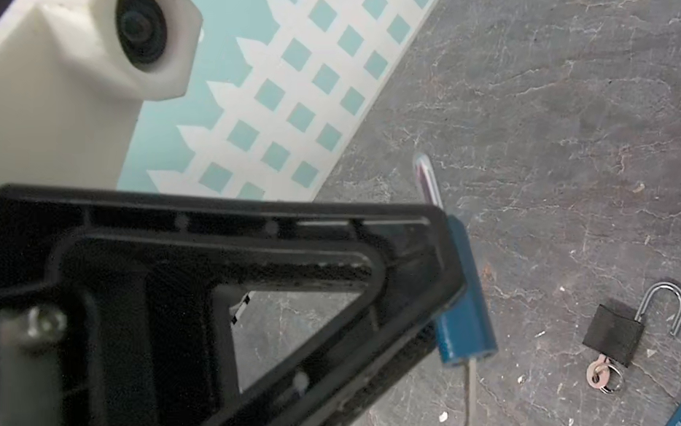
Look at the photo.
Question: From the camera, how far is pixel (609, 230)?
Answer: Its depth is about 12.8 inches.

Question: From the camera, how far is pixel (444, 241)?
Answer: Its depth is about 3.4 inches.

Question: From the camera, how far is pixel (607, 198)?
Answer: Its depth is about 13.2 inches.

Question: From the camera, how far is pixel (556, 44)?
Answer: Its depth is about 17.2 inches.

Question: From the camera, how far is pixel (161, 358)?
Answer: Its depth is about 4.3 inches.

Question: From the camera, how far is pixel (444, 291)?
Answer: Its depth is about 3.3 inches.

